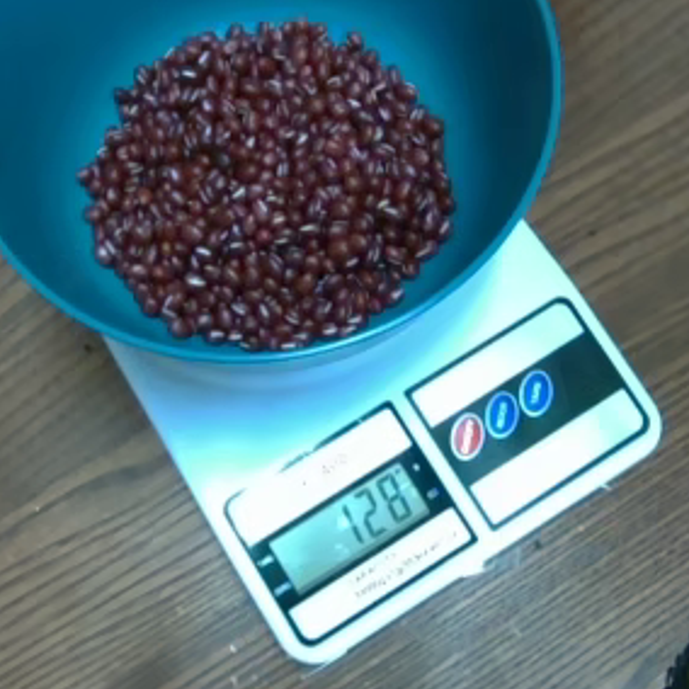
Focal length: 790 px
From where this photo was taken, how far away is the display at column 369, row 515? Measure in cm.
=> The depth is 26 cm.
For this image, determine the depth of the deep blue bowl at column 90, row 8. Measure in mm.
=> Close to 257 mm.
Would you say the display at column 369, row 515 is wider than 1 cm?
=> yes
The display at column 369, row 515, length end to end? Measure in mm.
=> Best guess, 52 mm.
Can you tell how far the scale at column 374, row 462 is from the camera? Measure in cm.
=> I'd estimate 27 cm.
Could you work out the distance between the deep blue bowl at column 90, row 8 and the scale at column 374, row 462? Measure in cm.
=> 18 cm
